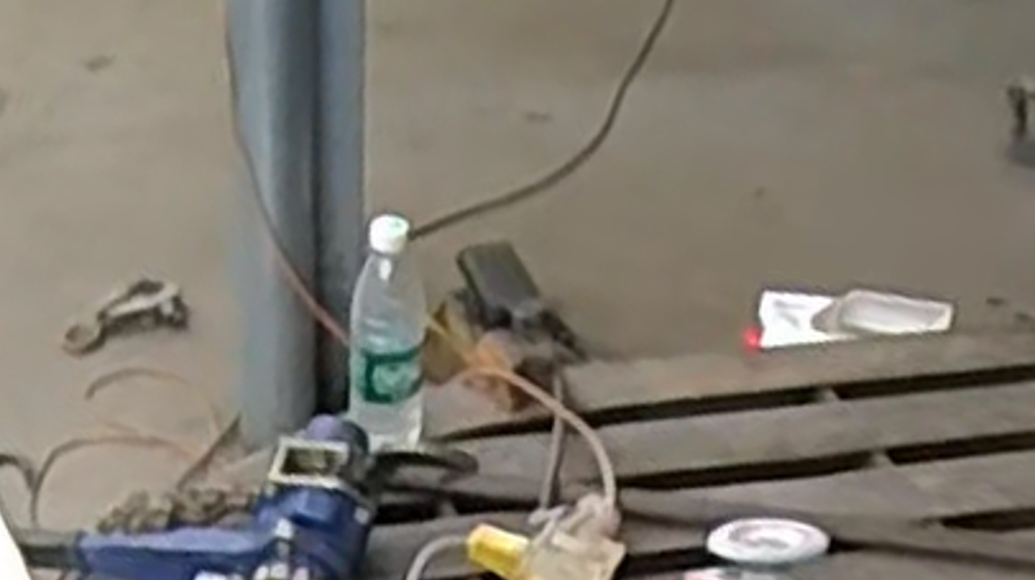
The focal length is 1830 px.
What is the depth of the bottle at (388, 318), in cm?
163.2
